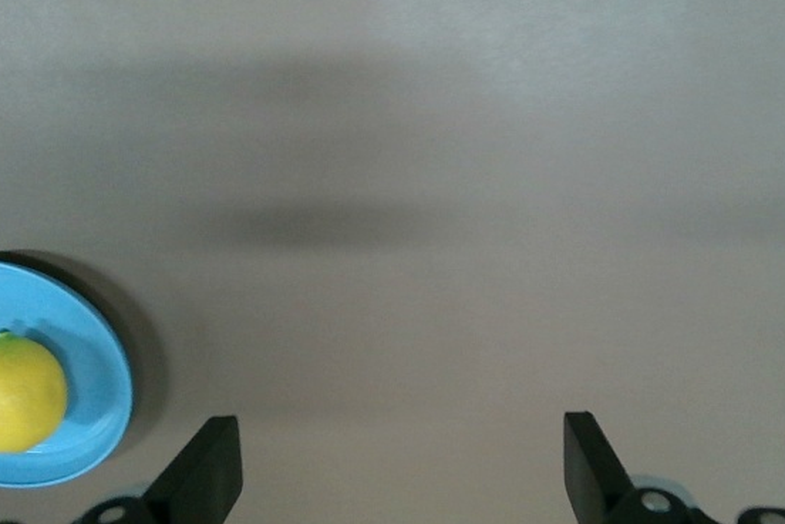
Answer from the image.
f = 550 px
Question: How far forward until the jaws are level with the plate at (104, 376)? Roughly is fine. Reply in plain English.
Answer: Roughly 10 in.

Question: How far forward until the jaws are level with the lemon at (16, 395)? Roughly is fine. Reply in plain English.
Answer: Roughly 9 in.

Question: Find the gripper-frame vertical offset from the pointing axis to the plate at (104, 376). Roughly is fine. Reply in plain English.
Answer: It's 4 in down in the gripper's frame.

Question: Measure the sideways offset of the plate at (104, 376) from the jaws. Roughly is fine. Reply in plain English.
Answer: That's 10 in left.

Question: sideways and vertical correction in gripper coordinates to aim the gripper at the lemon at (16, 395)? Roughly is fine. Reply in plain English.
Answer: Go 11 in left and 4 in down.

